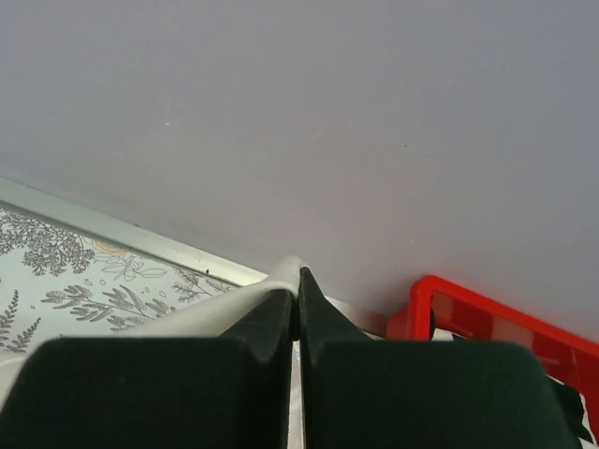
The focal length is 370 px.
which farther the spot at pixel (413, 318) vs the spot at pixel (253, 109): The spot at pixel (413, 318)
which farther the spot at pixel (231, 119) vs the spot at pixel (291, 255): The spot at pixel (291, 255)
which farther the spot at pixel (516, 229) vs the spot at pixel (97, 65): The spot at pixel (516, 229)
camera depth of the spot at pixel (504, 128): 191 millimeters
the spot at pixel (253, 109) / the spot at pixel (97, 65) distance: 92 millimeters
